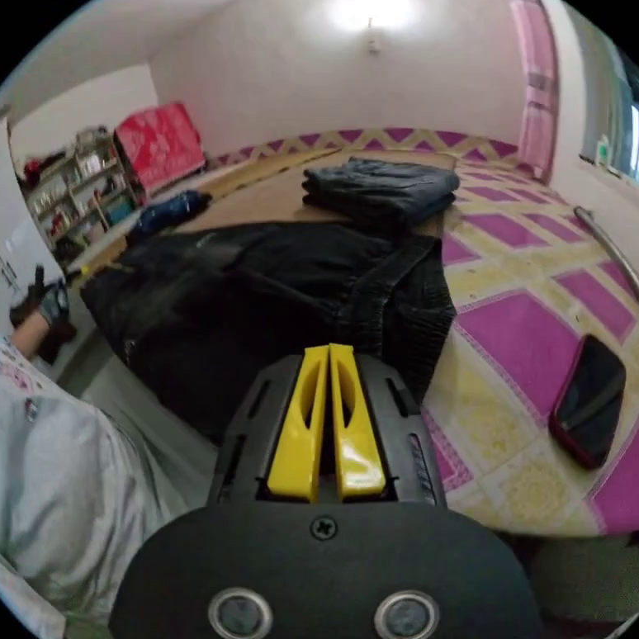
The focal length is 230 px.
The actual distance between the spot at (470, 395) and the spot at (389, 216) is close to 30.9 cm.
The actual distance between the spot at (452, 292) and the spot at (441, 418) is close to 17.0 cm.
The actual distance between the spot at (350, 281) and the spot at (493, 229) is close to 37.3 cm.
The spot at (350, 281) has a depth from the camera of 27.1 cm.
